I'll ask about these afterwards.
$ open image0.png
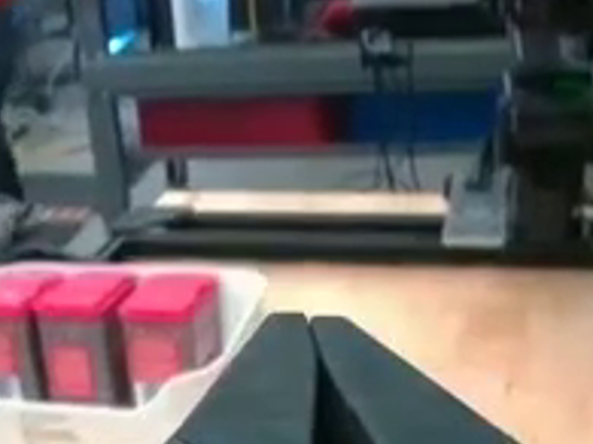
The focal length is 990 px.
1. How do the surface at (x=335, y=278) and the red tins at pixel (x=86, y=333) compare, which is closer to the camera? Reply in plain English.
Looks like the red tins at pixel (x=86, y=333).
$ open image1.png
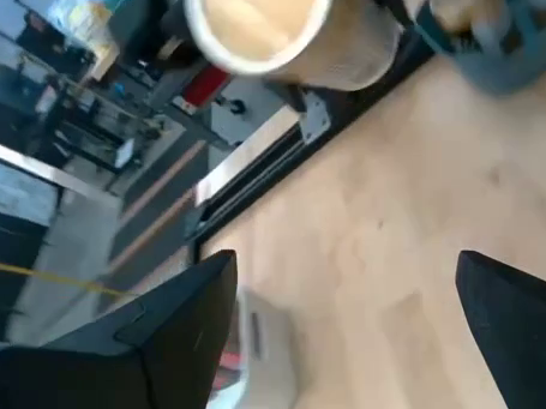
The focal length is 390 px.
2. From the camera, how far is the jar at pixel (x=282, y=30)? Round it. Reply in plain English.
Around 5 inches.
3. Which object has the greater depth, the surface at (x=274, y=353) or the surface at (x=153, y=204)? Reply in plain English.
Probably the surface at (x=153, y=204).
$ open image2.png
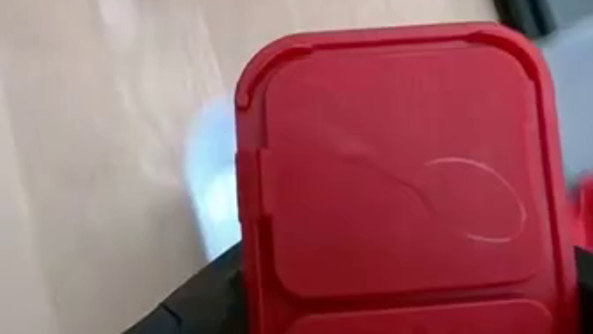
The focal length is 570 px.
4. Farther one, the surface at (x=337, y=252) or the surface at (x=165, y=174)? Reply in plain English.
The farther one is the surface at (x=165, y=174).
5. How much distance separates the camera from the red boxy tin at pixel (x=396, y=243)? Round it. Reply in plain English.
The camera is 3 inches from the red boxy tin at pixel (x=396, y=243).
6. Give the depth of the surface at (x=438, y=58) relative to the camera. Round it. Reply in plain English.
3 inches, roughly.
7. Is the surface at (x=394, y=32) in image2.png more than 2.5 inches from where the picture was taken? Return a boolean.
true
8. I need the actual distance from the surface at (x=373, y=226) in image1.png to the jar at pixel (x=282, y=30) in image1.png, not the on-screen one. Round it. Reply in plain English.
I'd say 13 inches.
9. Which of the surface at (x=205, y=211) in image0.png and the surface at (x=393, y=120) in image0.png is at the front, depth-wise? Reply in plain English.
The surface at (x=205, y=211) in image0.png is the nearer one.
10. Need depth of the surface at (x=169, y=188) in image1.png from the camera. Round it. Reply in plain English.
I'd estimate 131 inches.
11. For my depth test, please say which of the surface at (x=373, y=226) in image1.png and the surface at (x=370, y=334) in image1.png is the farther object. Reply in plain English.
It would be the surface at (x=373, y=226) in image1.png.
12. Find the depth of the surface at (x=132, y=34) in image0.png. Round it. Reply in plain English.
Maybe 115 inches.
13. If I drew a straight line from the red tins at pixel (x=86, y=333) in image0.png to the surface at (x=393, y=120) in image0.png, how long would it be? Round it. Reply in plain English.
Best guess: 82 inches.
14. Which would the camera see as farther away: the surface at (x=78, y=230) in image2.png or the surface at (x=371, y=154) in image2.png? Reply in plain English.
Looks like the surface at (x=78, y=230) in image2.png.
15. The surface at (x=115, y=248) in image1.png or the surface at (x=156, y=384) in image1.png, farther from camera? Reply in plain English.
The surface at (x=115, y=248) in image1.png sits farther back.
